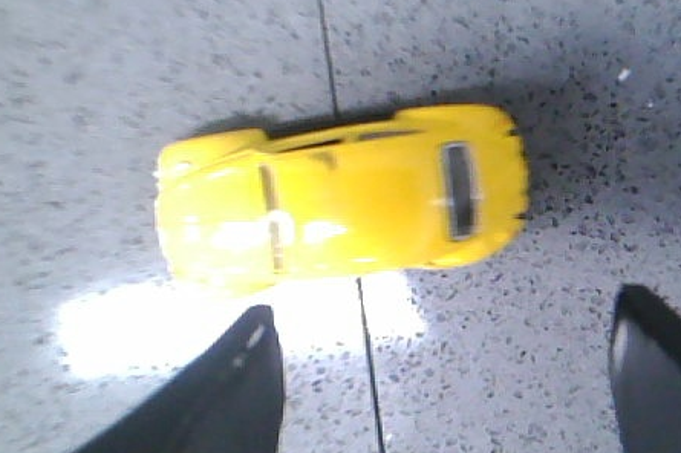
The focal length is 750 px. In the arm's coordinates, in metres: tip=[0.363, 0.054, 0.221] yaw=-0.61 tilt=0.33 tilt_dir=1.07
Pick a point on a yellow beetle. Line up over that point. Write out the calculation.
Yellow beetle: at (423, 187)
Spot straight below the gripper: (468, 254)
Gap right in the picture ≈ -0.010 m
Gap up in the picture ≈ 0.018 m
Picture right, in the arm's axes = (cos(yaw), sin(yaw)) = (cos(-0.61), sin(-0.61)) = (0.820, -0.573)
Picture up, in the arm's axes = (-sin(yaw), cos(yaw)) = (0.573, 0.820)
Move = gap right × picture right + gap up × picture up = -0.010 × (0.820, -0.573) + 0.018 × (0.573, 0.820) = (0.002, 0.020) m
New position = tip + move = (0.363, 0.054) + (0.002, 0.020) = (0.365, 0.074) m
Distance to move = √(0.002² + 0.020²) = 0.02010 m
Lined up to begin with (within 0.02 m)? 0.02010 ≥ 0.02, so no
